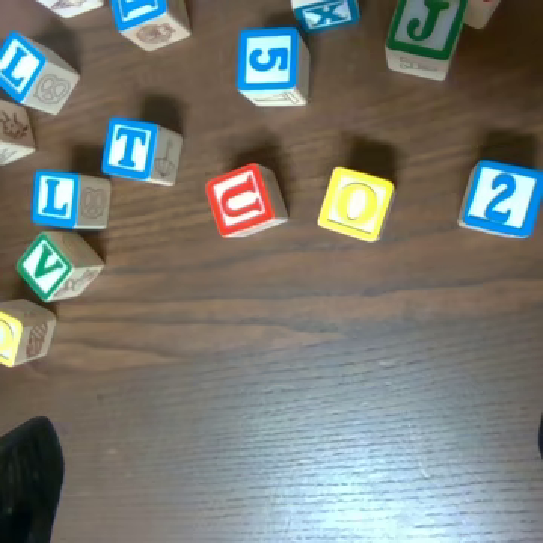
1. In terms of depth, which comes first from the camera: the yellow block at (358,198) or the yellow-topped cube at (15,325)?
The yellow block
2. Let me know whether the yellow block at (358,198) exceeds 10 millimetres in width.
Yep
